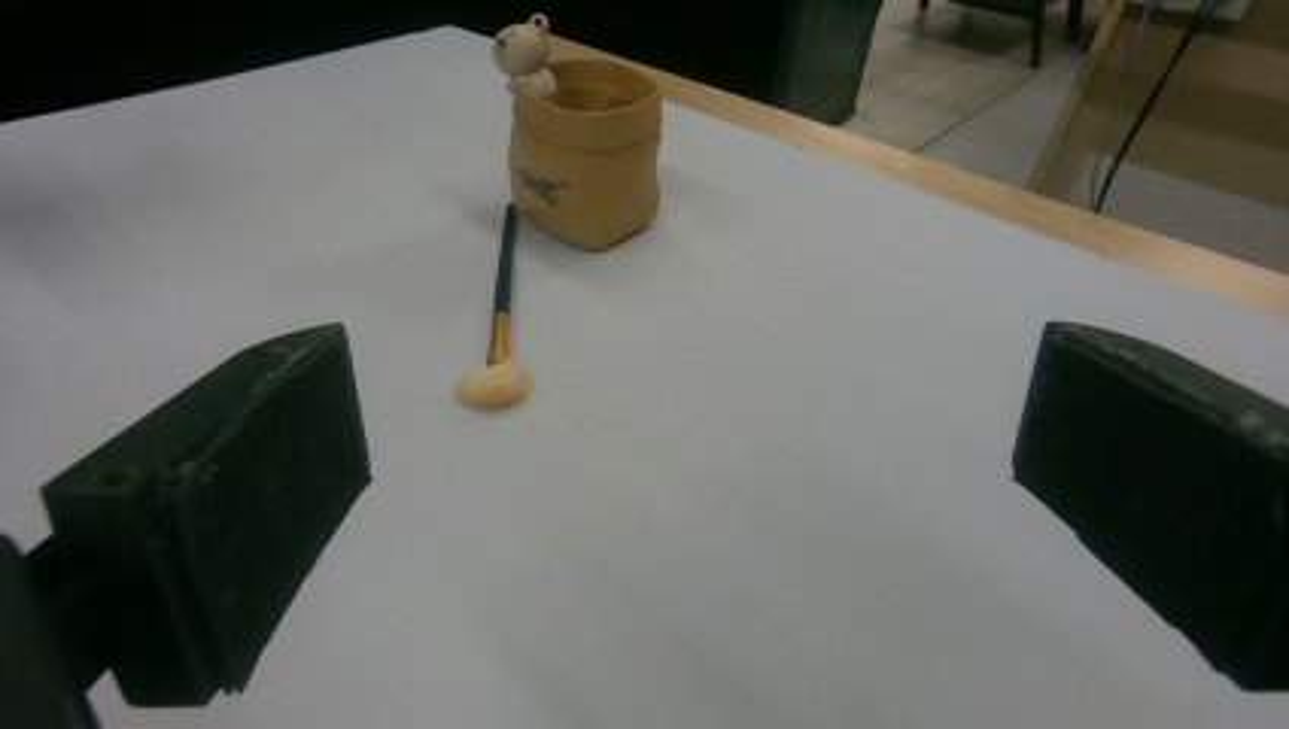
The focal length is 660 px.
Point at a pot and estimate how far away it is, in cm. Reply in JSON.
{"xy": [588, 150], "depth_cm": 31.9}
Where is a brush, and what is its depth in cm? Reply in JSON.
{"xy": [497, 311], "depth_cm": 30.8}
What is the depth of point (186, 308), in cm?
31.3
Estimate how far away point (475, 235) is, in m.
0.37
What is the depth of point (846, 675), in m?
0.19
